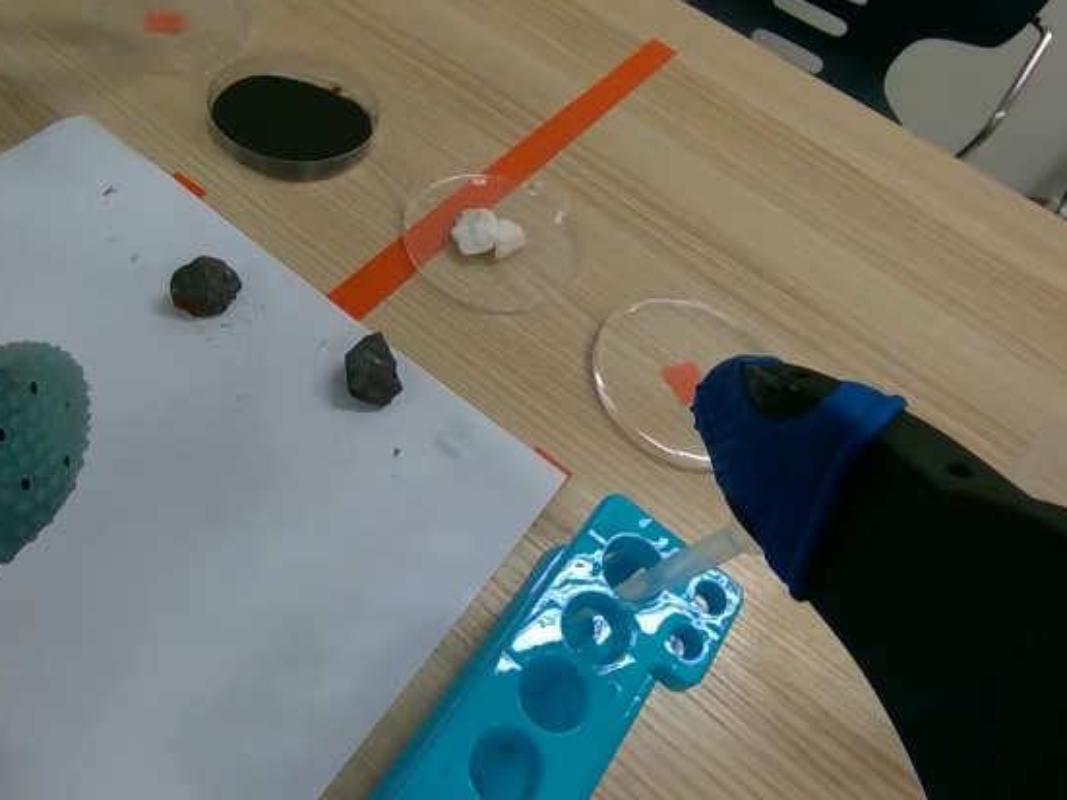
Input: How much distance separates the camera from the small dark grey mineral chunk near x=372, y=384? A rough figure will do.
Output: Approximately 30 cm.
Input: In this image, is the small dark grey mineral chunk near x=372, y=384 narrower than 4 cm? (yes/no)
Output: Yes
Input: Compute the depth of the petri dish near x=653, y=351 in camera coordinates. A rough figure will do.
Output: Somewhere near 35 cm.
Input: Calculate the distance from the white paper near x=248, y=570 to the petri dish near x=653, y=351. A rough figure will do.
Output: Around 20 cm, point to point.
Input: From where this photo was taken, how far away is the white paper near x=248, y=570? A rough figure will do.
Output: Somewhere near 26 cm.
